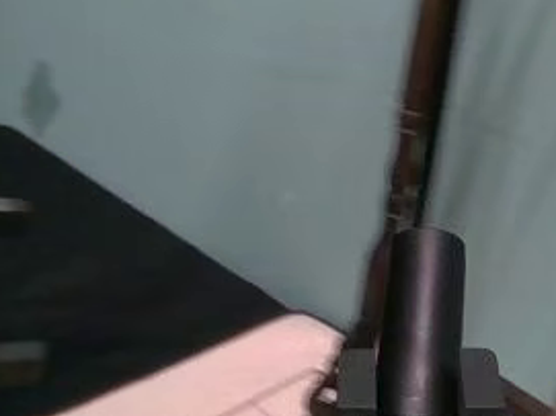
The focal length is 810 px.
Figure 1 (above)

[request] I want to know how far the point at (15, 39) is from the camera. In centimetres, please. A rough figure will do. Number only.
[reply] 82
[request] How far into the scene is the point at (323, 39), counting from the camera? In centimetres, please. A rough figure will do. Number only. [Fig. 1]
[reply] 52
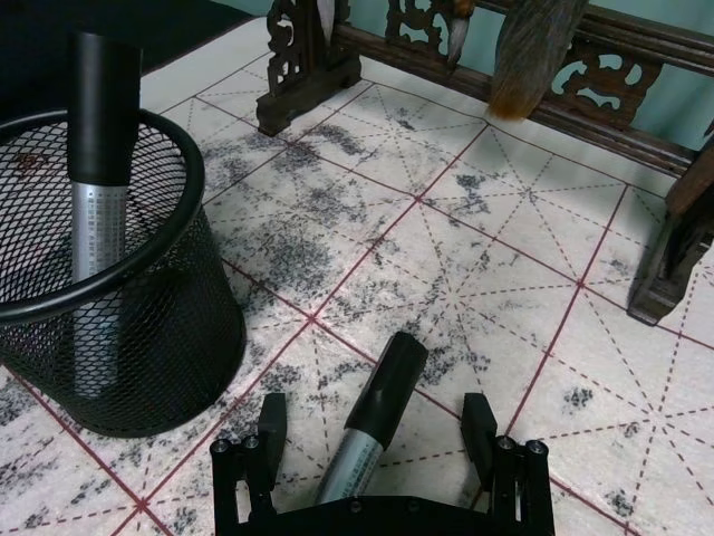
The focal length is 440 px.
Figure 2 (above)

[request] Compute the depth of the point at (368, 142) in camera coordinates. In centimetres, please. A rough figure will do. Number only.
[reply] 30
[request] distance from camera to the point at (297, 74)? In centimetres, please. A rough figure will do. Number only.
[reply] 30
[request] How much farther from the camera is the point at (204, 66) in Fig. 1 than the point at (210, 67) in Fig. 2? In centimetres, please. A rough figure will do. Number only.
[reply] 25
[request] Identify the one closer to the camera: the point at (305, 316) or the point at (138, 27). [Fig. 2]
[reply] point at (305, 316)
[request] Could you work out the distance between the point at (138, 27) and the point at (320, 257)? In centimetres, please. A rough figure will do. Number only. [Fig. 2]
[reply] 33
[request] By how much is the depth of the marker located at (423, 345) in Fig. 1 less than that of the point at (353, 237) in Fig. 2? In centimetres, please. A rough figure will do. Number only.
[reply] 8
